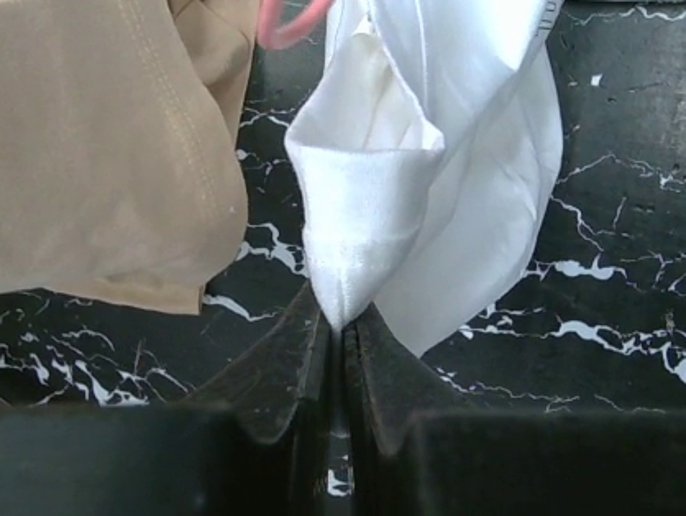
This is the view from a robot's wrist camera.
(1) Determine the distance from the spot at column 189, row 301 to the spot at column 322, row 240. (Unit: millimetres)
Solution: 292
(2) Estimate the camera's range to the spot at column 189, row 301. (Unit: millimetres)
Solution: 395
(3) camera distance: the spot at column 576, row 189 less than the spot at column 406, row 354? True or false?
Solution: False.
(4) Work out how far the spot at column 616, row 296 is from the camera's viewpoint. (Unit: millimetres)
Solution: 335
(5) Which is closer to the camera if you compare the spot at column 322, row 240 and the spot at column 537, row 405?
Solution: spot at column 322, row 240
